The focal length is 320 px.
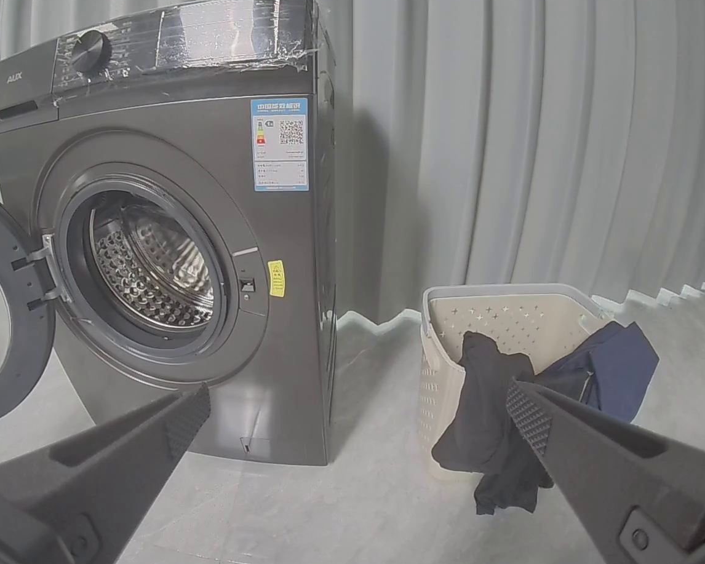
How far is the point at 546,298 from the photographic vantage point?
681 mm

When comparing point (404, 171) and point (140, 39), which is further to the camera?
point (404, 171)

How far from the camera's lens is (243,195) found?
37.3 centimetres

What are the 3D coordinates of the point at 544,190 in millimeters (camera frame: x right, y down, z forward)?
(644, -284, 934)

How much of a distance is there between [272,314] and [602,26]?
129.2cm

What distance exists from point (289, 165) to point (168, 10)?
9.97 inches

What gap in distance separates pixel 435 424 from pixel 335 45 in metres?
0.929

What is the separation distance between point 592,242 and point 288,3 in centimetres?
122.5

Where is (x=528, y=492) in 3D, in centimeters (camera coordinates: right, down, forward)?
(35.1, 44.3, 55.3)

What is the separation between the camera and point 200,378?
53.6 cm

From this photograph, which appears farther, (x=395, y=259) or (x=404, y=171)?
(x=395, y=259)

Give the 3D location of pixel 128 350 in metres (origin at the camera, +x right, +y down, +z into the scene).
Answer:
(-0.407, 0.138, 0.514)

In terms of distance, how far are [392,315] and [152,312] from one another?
0.773 metres

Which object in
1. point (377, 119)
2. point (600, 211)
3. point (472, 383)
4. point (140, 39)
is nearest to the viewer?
point (140, 39)

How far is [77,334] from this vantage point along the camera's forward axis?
1.668 feet

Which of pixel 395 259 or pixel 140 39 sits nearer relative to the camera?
pixel 140 39

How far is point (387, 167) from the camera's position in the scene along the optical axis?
850 millimetres

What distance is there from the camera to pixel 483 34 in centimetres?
66.0

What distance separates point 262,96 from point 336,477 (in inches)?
28.43

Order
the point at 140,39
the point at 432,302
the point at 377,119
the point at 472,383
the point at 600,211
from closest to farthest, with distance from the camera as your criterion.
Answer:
1. the point at 140,39
2. the point at 472,383
3. the point at 432,302
4. the point at 377,119
5. the point at 600,211

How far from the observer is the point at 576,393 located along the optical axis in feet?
1.517

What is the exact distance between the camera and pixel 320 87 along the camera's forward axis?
345 millimetres

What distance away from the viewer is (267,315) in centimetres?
46.2
